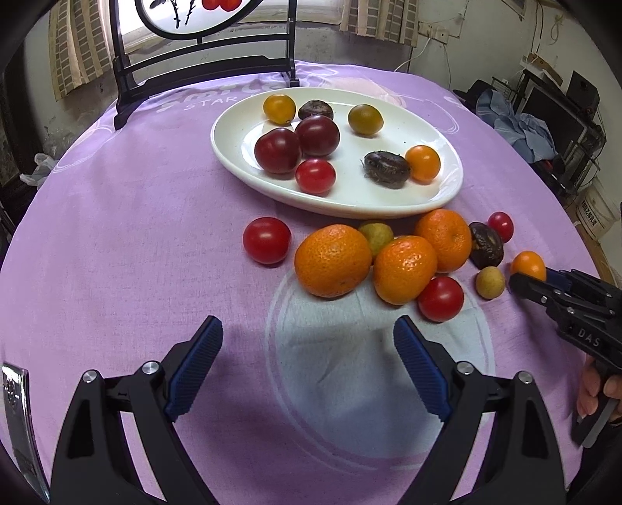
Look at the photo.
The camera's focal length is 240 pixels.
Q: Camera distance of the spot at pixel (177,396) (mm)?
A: about 62 mm
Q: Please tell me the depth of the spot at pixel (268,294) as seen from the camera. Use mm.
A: about 147 mm
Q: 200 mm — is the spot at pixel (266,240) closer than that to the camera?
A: yes
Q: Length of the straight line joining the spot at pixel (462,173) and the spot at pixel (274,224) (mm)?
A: about 181 mm
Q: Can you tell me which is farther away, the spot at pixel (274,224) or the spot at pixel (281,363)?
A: the spot at pixel (274,224)
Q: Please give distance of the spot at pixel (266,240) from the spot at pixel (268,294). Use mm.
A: about 34 mm
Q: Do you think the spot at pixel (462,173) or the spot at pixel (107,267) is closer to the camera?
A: the spot at pixel (107,267)
